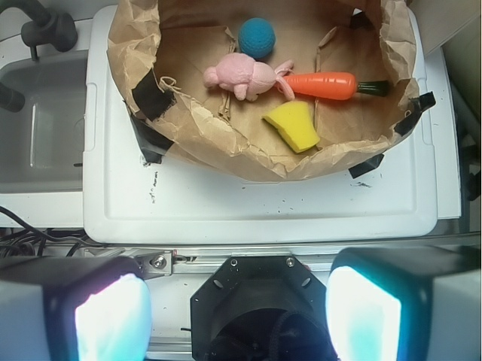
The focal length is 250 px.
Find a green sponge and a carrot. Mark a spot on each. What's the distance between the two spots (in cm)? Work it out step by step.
Green sponge: pixel (294, 124), depth ~ 26.3 cm
Carrot: pixel (320, 84), depth ~ 26.3 cm
Gap in the image plane ~ 5.3 cm
Depth gap = 26.3 - 26.3 = 0.0 cm
Distance = sqrt(gap in the image plane**2 + depth gap**2) = sqrt(5.3**2 + 0.0**2) = 5.3 cm
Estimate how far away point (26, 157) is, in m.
0.371
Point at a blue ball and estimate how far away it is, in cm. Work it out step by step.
Location: (256, 38)
Opposite edges: (240, 28), (273, 46)
Span in the image = sqrt((273 - 240)**2 + (46 - 28)**2) = 38 px
Physical span ~ 4.1 cm
Distance = focal length * physical span / span in the image = 250 * 4.1 / 38 = 27.0 cm
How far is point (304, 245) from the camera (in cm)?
27.9
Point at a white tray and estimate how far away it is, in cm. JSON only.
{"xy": [256, 204], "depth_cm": 28.2}
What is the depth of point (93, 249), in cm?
29.6
